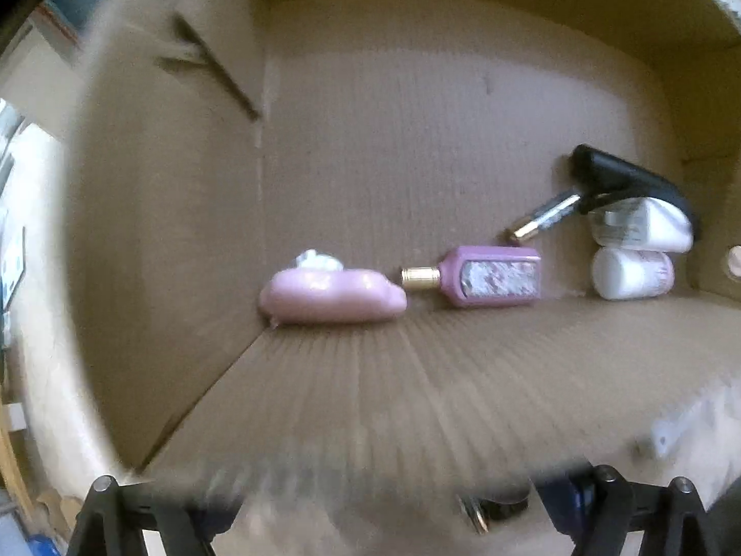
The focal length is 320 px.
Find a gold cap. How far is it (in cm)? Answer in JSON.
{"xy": [415, 278], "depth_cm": 12.4}
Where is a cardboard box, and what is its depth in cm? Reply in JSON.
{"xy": [372, 119], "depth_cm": 11.6}
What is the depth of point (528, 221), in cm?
12.8
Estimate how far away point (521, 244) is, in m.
0.130
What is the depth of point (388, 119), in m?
0.117
